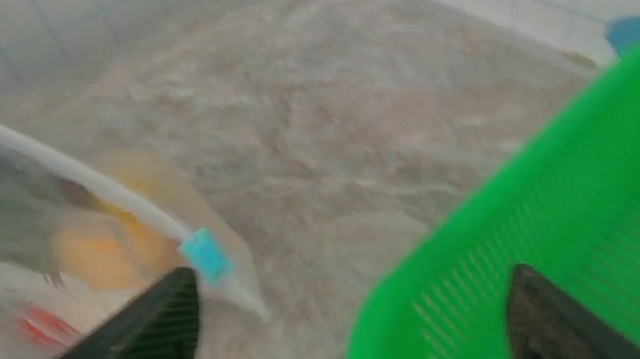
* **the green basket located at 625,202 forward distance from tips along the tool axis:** 245 mm.
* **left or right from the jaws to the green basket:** Right.
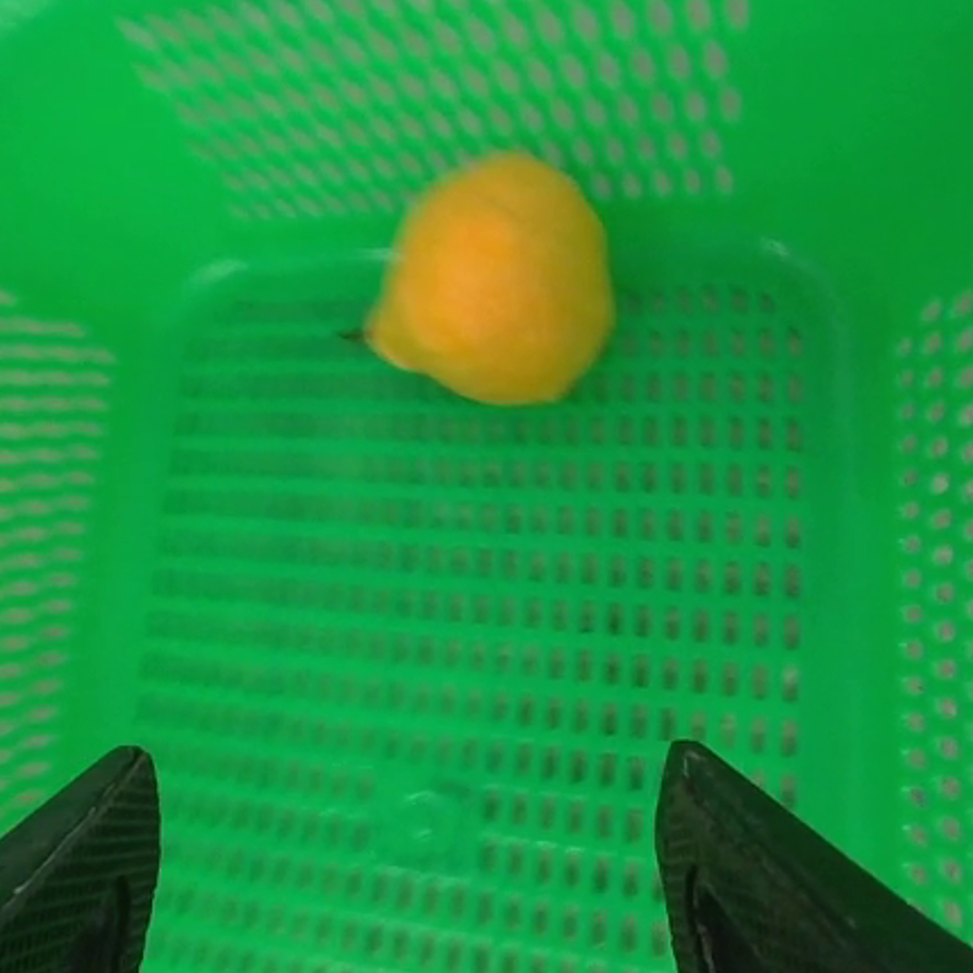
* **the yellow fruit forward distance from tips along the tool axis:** 115 mm.
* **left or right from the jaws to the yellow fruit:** Right.
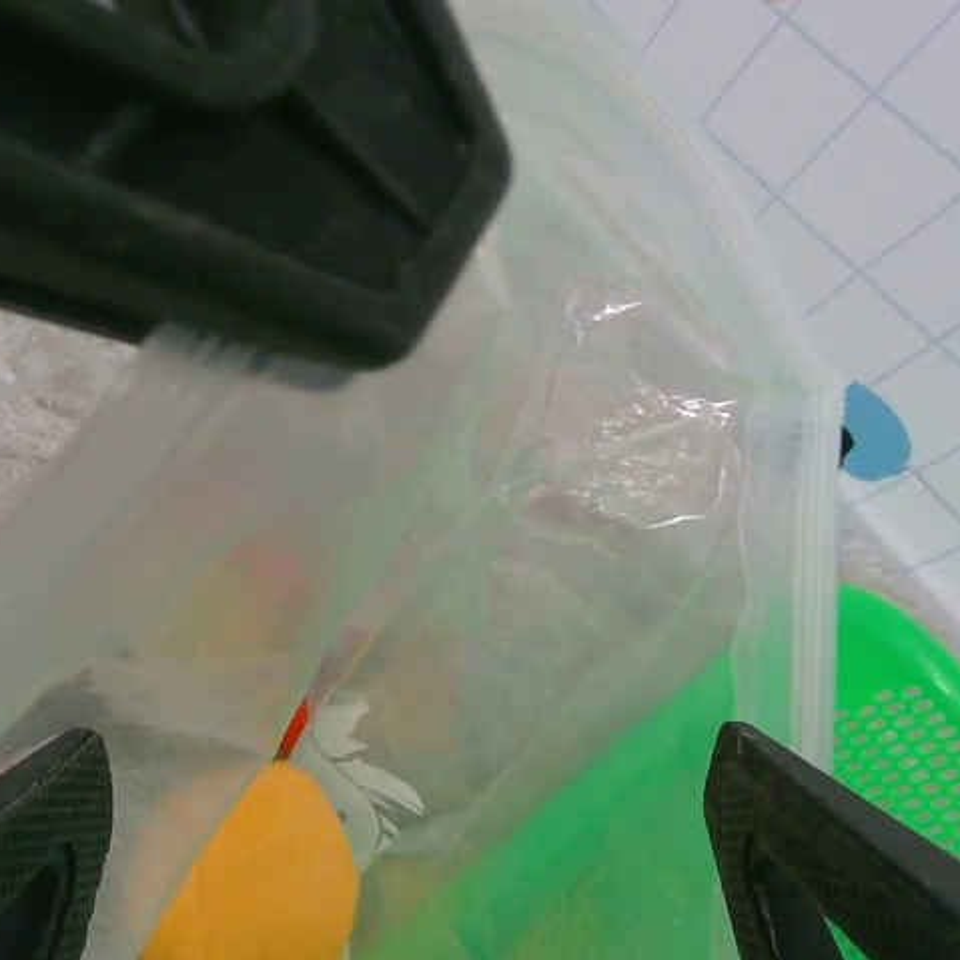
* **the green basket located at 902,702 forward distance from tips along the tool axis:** 221 mm.
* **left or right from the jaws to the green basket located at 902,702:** Right.
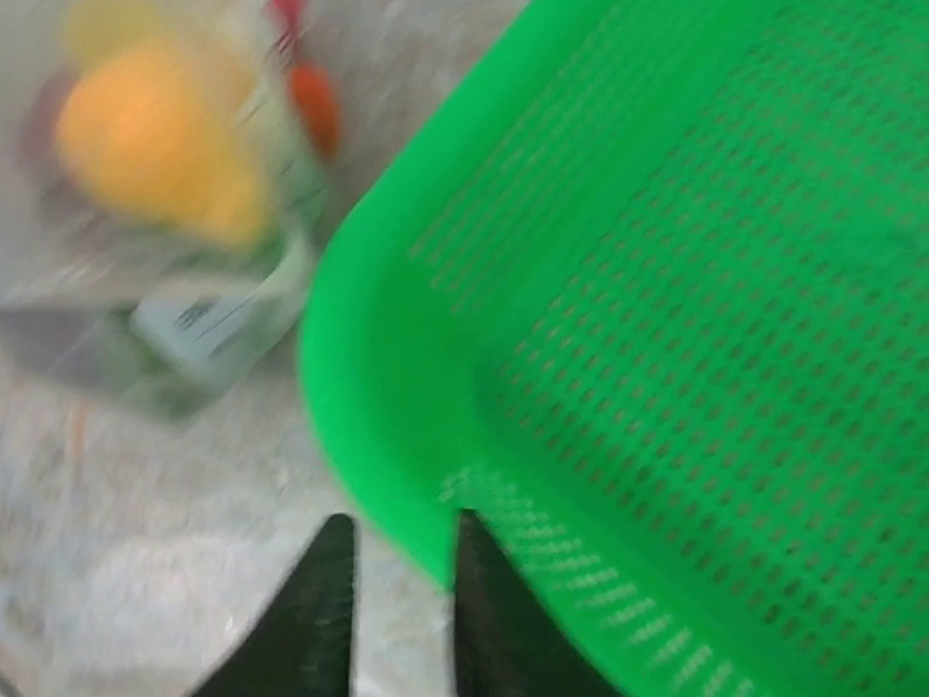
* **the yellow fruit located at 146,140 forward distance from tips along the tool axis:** 104 mm.
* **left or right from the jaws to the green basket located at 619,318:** Right.
